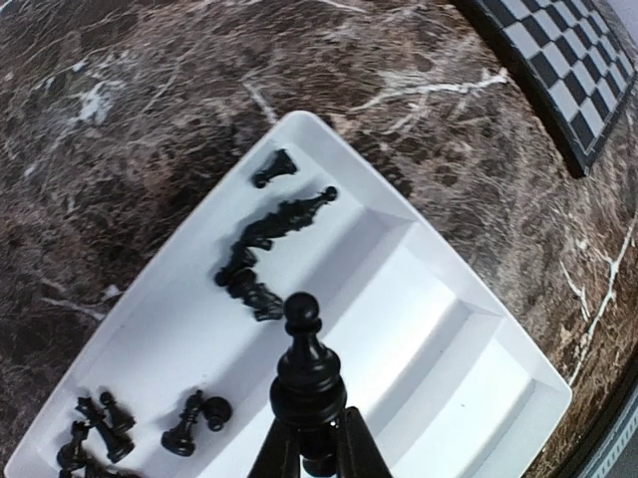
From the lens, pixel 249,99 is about 18.5 centimetres away.
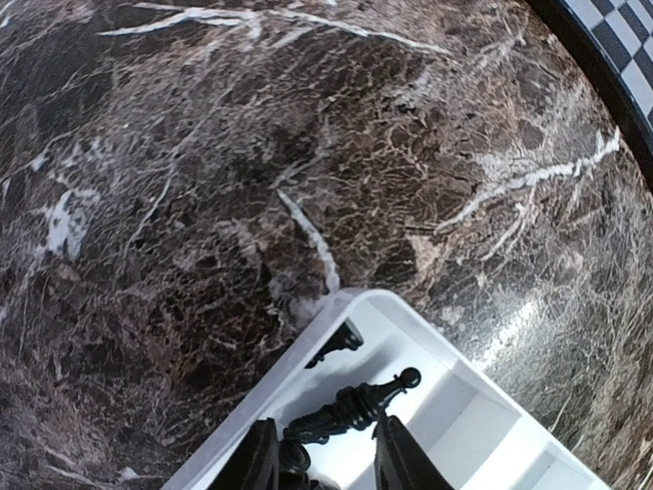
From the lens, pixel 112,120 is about 12.4 centimetres away.
